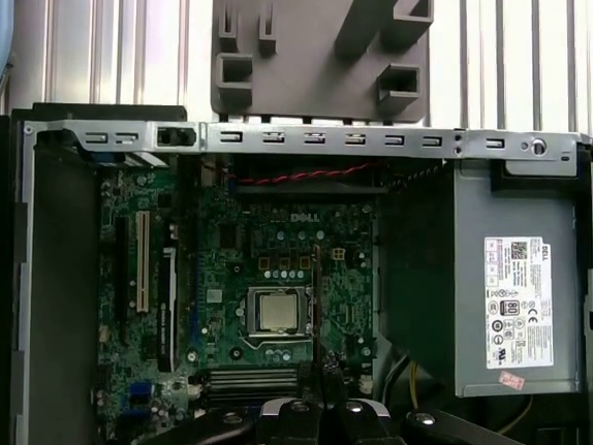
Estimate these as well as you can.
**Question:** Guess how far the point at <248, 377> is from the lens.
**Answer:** About 365 mm.

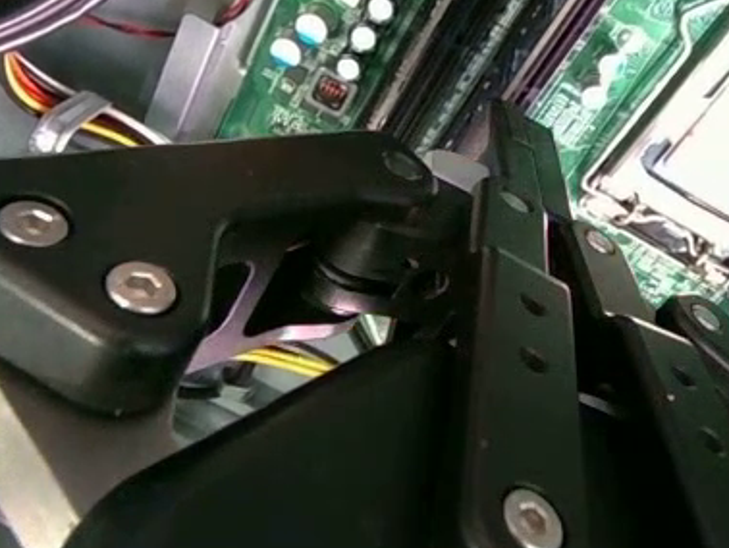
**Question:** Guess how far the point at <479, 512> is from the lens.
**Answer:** About 62 mm.

